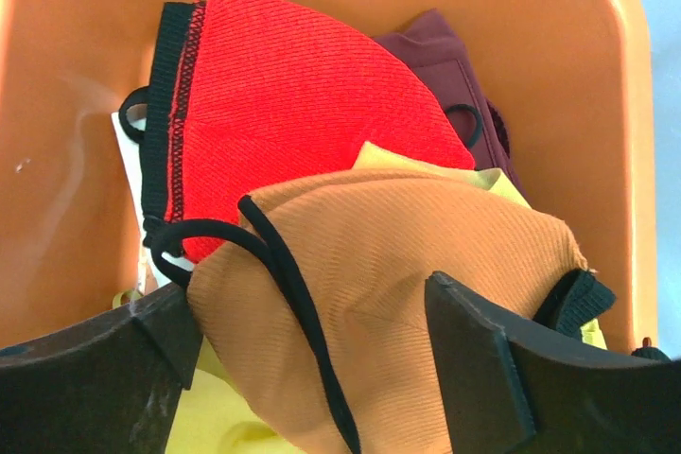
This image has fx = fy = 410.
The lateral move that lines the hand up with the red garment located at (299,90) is 0.008 metres to the left.
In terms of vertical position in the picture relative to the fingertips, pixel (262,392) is further down.
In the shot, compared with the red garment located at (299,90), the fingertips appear lower.
